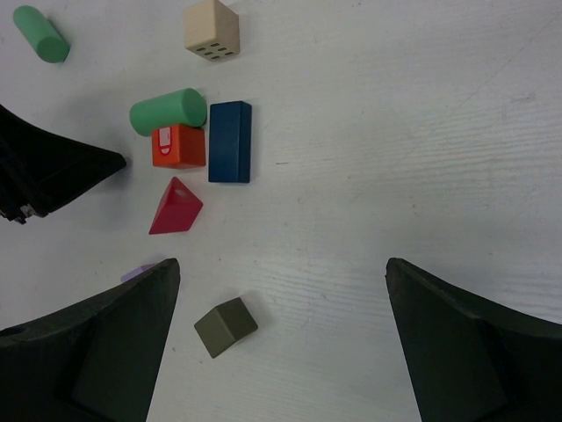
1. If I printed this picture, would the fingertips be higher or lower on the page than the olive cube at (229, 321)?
Higher
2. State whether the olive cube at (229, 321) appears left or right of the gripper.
left
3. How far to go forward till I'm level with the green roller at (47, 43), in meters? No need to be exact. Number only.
0.27
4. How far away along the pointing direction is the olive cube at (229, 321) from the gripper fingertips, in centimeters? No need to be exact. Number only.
2
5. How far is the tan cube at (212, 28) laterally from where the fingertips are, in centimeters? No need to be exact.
left by 5
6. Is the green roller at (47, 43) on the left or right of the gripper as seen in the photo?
left
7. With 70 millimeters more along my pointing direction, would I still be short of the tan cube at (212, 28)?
Yes
